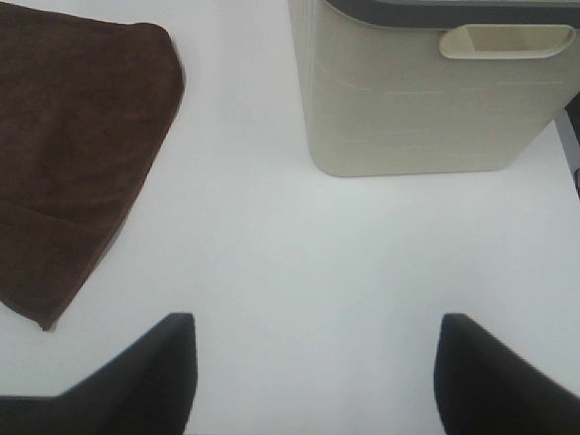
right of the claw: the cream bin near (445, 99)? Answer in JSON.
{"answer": true}
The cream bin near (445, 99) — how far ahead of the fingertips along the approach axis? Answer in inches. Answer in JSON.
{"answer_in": 11.1}
